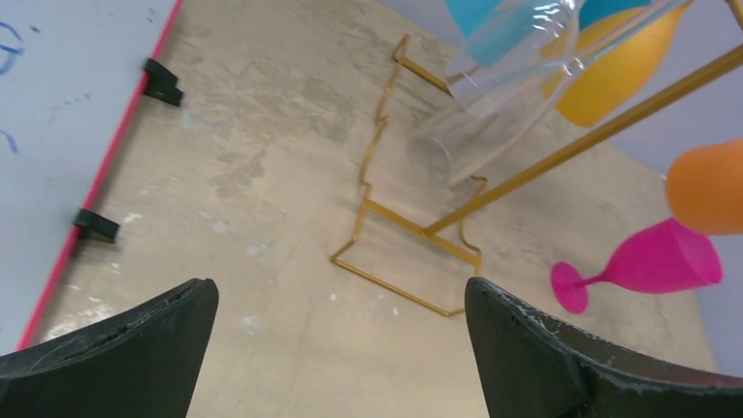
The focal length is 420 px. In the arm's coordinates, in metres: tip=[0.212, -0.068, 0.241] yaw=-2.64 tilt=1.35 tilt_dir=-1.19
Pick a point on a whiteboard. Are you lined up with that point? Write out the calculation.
Whiteboard: at (49, 43)
Going straight down, the gripper lands at: (213, 370)
Offset right in the image ≈ -0.155 m
Offset up in the image ≈ 0.189 m
Image right, in the arm's axes = (cos(yaw), sin(yaw)) = (cos(-2.64), sin(-2.64)) = (-0.877, -0.481)
Image up, in the arm's axes = (-sin(yaw), cos(yaw)) = (0.481, -0.877)
Move = offset right × image right + offset up × image up = -0.155 × (-0.877, -0.481) + 0.189 × (0.481, -0.877) = (0.227, -0.091) m
New position = tip + move = (0.212, -0.068) + (0.227, -0.091) = (0.439, -0.159) m
Distance to move = √(0.227² + (-0.091)²) = 0.245 m
Lined up (within 0.02 m)? 0.245 ≥ 0.02, so no
